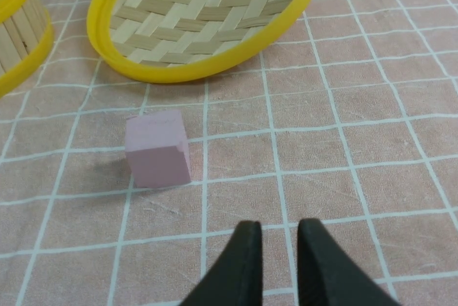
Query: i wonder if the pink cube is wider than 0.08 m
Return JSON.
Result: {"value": false}
